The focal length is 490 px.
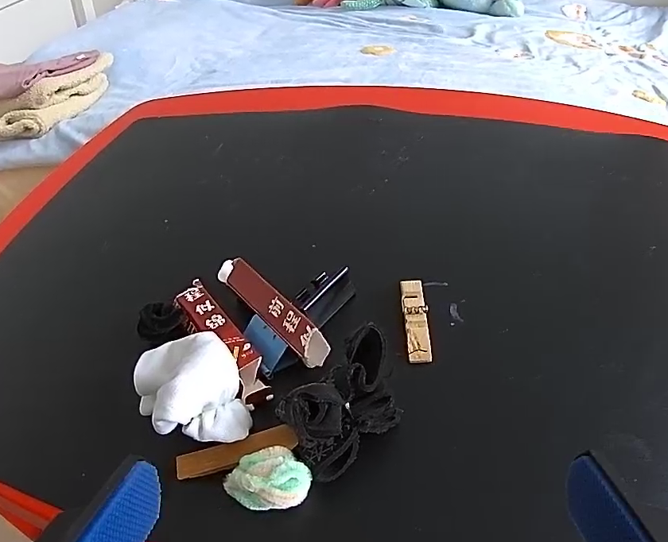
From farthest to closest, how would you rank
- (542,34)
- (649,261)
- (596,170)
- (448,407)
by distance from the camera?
(542,34) > (596,170) > (649,261) > (448,407)

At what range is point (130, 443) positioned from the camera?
0.719 feet

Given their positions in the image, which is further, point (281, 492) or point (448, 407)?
point (448, 407)

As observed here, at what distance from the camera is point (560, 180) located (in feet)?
1.221

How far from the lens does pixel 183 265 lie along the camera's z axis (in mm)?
323

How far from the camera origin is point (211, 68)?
2.997 feet

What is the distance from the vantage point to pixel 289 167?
1.353 ft

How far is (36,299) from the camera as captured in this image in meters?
0.316

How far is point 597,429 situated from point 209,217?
0.299 meters

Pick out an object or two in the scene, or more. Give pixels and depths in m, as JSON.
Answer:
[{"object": "bed", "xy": [440, 54], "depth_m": 0.863}]

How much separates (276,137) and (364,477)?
35.1 cm

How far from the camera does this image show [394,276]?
0.296m

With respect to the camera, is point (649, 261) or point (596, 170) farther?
point (596, 170)

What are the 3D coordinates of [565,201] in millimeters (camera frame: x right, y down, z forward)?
(177, -57, 347)

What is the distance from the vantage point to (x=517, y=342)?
248mm

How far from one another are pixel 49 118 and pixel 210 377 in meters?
0.759

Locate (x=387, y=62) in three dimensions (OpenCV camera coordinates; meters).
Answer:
(0.092, -0.380, 0.829)

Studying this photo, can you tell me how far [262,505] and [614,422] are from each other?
0.555ft
